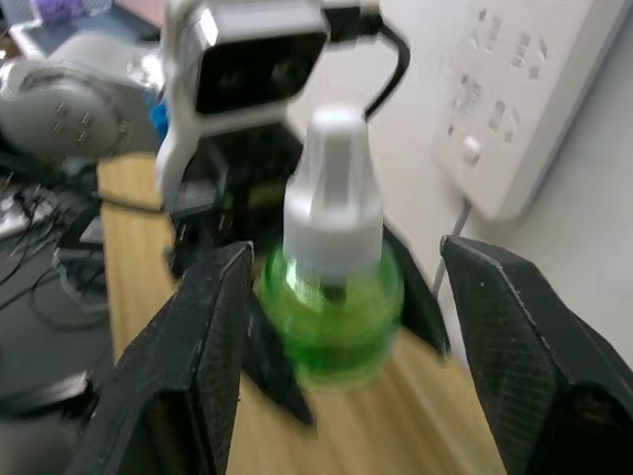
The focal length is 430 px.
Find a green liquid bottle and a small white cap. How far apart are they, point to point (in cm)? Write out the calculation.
Green liquid bottle: at (330, 286), depth ≈ 11.2 cm
Small white cap: at (332, 197), depth ≈ 9.7 cm
Gap in the image plane ≈ 2.2 cm
Depth gap = 11.2 - 9.7 = 1.5 cm
Total distance = √(gap in the image plane² + depth gap²) = √(2.2² + 1.5²) = 2.7 cm
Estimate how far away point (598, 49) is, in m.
0.195
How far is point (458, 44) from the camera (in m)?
0.301
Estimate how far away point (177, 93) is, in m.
0.149
